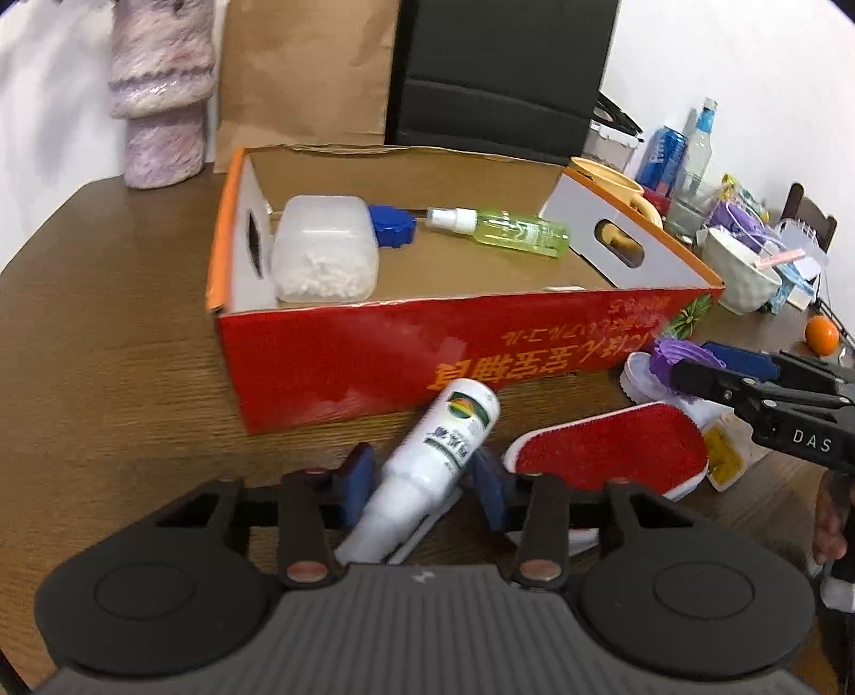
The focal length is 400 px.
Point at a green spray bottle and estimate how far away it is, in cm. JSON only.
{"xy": [513, 230], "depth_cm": 32.8}
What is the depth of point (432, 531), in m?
0.152
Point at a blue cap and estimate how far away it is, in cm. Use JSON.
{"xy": [393, 225], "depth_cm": 30.8}
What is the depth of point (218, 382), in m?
0.187
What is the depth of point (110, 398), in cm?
16.3
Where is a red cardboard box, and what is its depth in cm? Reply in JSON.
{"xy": [374, 364], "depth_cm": 16.1}
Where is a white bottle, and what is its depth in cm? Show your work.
Pixel: (438, 460)
Edges: (390, 456), (445, 500)
Apparent size = sqrt((445 - 390)^2 + (500 - 456)^2) = 70 px
True size ≈ 2.6 cm
Distance from the camera = focal length * true size / apparent size = 400 * 2.6 / 70 = 14.9 cm
